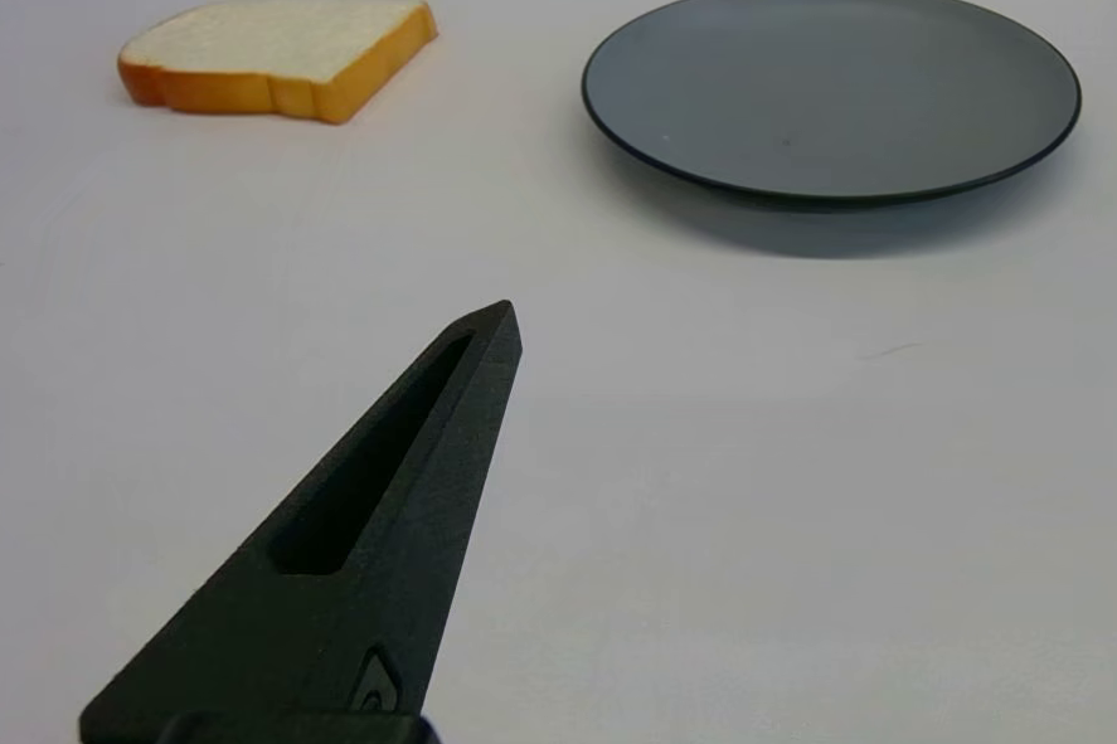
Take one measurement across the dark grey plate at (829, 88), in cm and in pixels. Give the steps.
True size ≈ 23.9 cm
Edges: (585, 70), (1078, 115)
Size in pixels = √((1078 − 585)² + (115 − 70)²) = 495 px
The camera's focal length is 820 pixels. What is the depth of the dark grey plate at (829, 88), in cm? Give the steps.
Depth = focal length × true size / size in pixels = 820 × 23.9 / 495 = 39.6 cm
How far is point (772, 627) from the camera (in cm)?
23.2
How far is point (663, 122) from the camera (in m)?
0.39
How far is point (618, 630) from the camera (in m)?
0.23
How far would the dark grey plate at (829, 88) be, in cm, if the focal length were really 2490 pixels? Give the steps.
Depth = focal length × true size / size in pixels = 2490 × 23.9 / 495 = 120.2 cm
